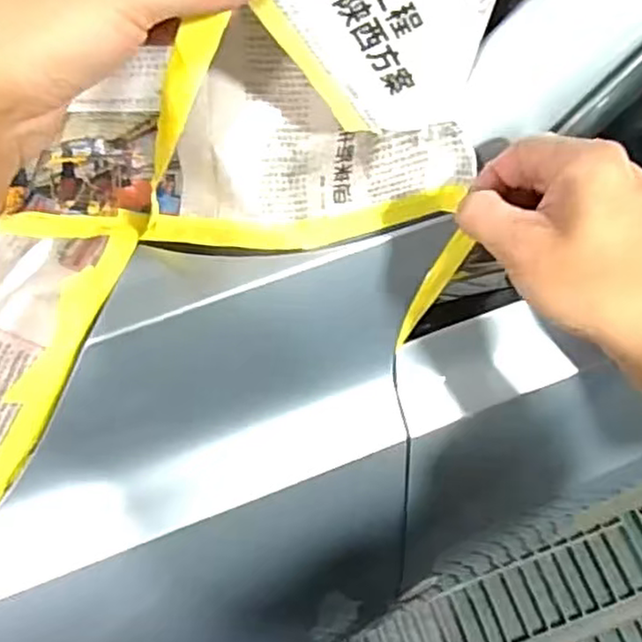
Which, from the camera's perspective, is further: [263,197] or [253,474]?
[253,474]

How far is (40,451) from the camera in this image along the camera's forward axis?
384 millimetres

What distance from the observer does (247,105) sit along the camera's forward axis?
14.08 inches

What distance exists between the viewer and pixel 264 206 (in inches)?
14.44

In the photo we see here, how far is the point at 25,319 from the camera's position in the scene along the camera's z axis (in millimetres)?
354

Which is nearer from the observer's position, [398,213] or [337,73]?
[337,73]

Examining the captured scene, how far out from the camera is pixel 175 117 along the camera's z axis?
298mm

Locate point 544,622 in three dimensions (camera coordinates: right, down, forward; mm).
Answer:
(438, 589, 1325)

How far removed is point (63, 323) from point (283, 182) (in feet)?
0.448

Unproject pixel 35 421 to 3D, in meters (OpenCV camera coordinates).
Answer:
(-0.154, 0.054, 0.372)

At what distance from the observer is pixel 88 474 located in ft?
1.307

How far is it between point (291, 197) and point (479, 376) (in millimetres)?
170

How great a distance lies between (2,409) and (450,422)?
0.853 ft

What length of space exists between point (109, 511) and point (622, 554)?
49.93 inches

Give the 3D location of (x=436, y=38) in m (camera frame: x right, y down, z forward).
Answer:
(0.050, -0.122, 0.289)

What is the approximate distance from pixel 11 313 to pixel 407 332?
0.222 metres

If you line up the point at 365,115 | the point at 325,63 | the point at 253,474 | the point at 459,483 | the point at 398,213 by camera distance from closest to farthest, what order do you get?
the point at 325,63
the point at 365,115
the point at 398,213
the point at 253,474
the point at 459,483

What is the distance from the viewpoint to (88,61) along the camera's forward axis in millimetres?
215

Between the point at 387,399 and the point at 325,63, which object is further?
the point at 387,399

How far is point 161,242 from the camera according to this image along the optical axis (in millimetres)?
372

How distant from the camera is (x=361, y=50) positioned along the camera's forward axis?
290 millimetres

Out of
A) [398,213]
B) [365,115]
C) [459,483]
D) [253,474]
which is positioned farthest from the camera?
[459,483]

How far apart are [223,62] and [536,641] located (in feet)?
4.284
